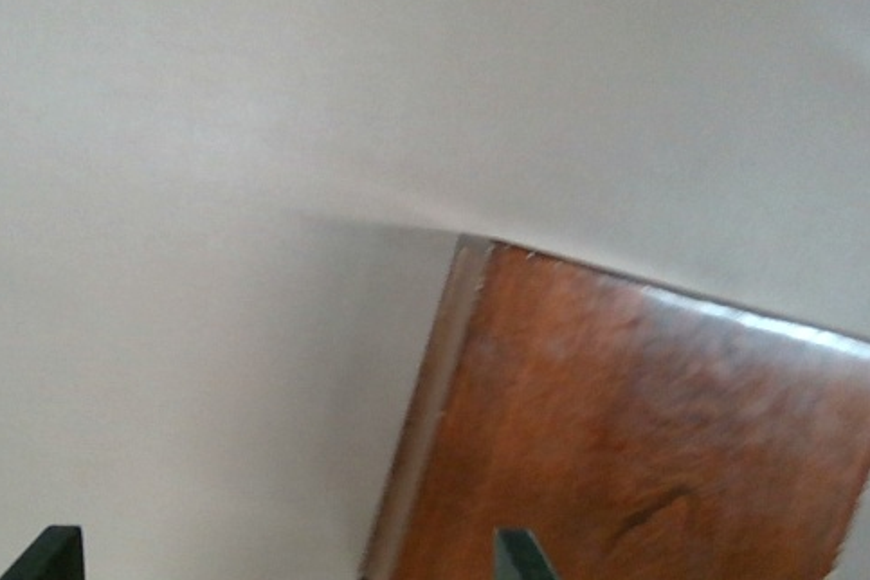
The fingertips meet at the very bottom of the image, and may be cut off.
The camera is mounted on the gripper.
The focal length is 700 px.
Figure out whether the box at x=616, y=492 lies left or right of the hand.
right
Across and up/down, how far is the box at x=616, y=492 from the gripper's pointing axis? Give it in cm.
right 18.5, down 7.8
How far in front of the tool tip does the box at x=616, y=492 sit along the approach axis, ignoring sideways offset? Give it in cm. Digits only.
25.8
